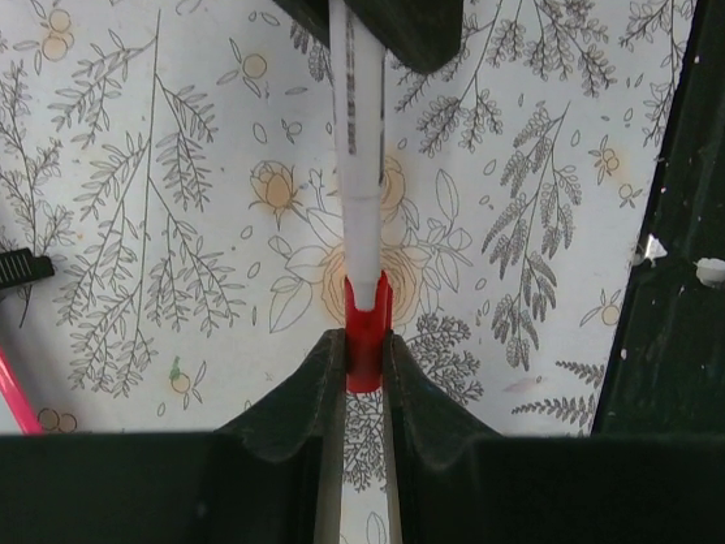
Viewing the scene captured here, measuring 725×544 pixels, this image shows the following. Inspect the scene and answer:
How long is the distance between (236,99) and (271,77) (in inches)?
0.64

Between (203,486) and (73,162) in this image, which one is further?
(73,162)

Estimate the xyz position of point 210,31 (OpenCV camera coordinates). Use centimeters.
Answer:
(-5.9, -9.3, 19.9)

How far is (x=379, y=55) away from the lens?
9.3 centimetres

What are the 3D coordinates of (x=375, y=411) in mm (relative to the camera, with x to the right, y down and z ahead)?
(6, 60, 216)

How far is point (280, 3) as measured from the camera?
9.0 centimetres

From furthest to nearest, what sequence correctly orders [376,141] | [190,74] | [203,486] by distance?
[190,74]
[376,141]
[203,486]

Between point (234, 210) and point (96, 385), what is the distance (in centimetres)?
9.4

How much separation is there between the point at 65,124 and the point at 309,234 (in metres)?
0.104

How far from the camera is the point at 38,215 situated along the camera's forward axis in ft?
0.671

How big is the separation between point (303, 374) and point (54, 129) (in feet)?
0.531

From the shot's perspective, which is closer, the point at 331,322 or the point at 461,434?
the point at 461,434

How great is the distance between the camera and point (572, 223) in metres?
0.210

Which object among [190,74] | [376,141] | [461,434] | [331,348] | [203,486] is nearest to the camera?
[203,486]

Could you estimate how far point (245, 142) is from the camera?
0.203 metres

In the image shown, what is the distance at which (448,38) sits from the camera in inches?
3.80

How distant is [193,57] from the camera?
0.200m

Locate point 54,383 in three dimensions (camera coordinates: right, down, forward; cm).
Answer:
(-12.9, 4.6, 21.2)

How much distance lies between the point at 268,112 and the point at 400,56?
0.118 metres

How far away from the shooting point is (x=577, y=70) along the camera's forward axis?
20.3 centimetres

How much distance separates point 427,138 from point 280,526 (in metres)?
0.175

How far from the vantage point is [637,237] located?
21.1 centimetres
